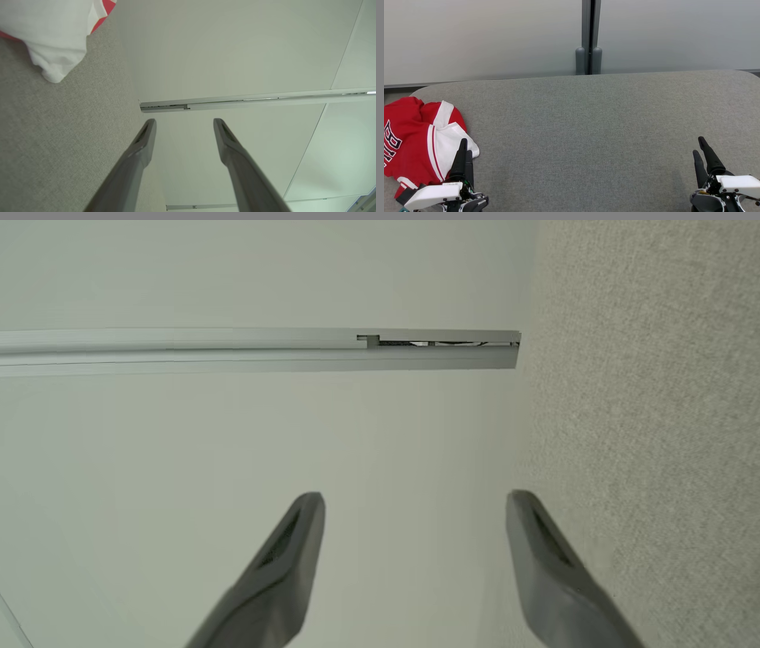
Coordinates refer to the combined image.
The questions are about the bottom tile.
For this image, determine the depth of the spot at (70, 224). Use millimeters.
616 mm
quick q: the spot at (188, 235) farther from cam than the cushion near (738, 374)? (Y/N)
Y
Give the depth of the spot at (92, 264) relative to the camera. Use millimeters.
639 mm
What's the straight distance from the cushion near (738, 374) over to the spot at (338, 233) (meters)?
0.578 m
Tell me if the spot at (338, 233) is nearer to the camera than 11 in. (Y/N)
N
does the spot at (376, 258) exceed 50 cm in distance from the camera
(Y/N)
Y
